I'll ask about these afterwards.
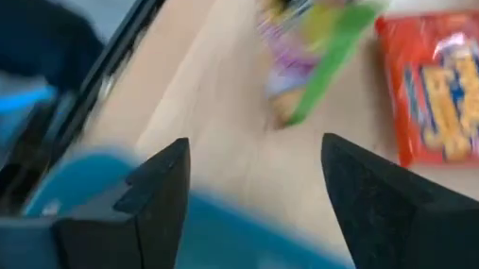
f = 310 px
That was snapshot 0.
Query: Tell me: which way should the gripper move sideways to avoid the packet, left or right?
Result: Left
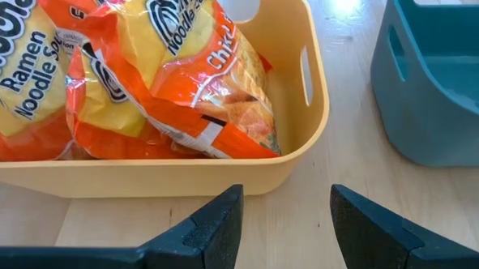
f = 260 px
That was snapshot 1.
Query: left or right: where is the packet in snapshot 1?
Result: Left
